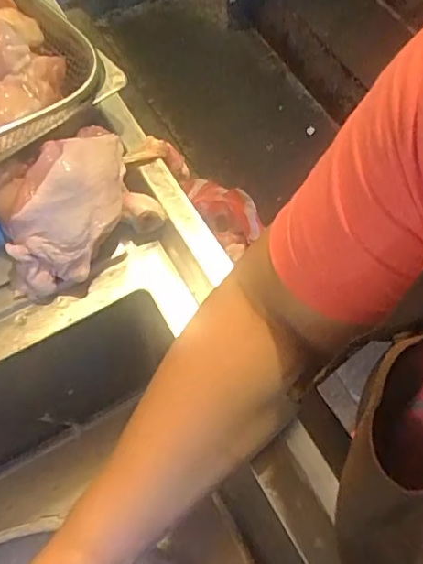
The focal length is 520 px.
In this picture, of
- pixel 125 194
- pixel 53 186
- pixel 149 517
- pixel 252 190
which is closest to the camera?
pixel 149 517

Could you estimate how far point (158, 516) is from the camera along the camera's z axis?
0.318m

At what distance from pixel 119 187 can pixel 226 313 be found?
6.10 inches

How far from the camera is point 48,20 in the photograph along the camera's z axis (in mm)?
488

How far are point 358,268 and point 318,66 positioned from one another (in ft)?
5.066

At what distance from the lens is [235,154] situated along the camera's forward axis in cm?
164.6

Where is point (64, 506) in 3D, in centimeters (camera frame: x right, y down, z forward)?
(-14.9, 22.8, 55.9)

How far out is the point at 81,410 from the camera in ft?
1.802

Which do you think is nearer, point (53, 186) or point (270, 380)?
point (270, 380)

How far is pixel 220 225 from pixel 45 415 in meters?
0.751

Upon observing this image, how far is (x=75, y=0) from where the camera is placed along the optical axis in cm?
179.4

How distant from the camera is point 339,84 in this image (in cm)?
165.0

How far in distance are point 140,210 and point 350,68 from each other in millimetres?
1467

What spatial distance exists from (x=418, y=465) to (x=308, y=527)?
0.123 metres

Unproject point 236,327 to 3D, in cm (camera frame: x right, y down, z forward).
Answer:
(1.6, 2.8, 33.0)

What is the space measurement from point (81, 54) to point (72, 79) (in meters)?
0.024

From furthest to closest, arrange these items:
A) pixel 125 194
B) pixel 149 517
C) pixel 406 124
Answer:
pixel 125 194
pixel 149 517
pixel 406 124

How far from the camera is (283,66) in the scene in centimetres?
183.2

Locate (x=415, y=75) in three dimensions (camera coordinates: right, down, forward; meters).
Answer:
(0.083, -0.084, 0.204)

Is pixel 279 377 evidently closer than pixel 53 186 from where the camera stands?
Yes

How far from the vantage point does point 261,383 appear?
0.327m

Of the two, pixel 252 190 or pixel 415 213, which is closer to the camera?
pixel 415 213

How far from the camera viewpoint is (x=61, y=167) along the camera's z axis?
39.5 cm
